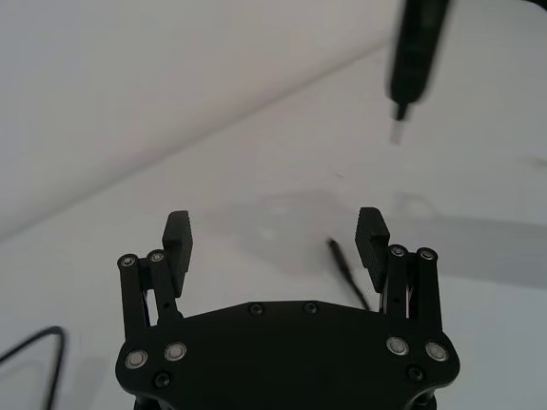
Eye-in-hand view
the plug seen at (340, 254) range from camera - 329 mm.
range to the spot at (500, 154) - 409 mm.
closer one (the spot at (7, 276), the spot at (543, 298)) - The spot at (543, 298).
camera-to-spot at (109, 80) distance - 378 mm.
